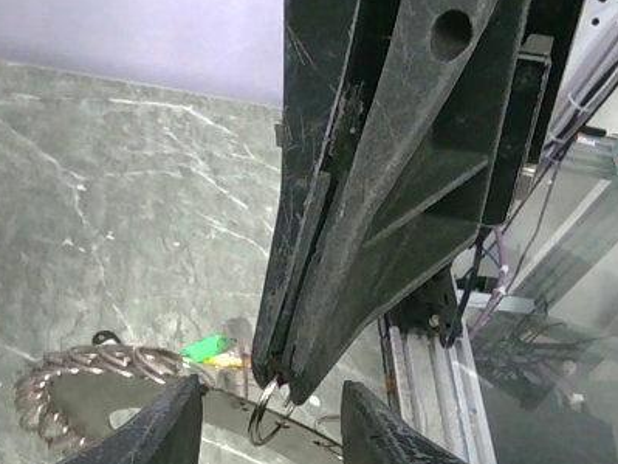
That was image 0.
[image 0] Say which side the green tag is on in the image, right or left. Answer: left
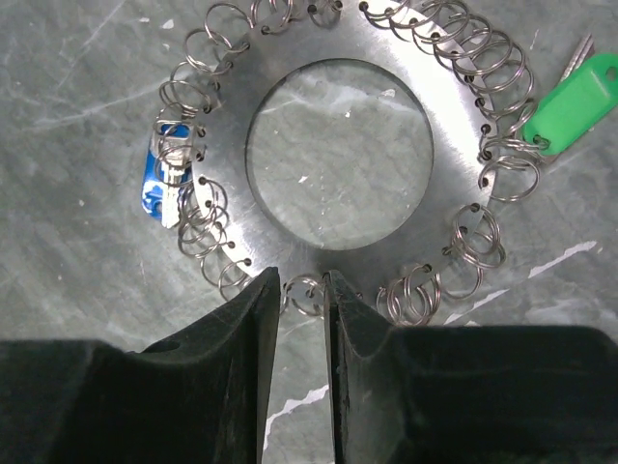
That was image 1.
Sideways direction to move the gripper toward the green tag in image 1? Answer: right
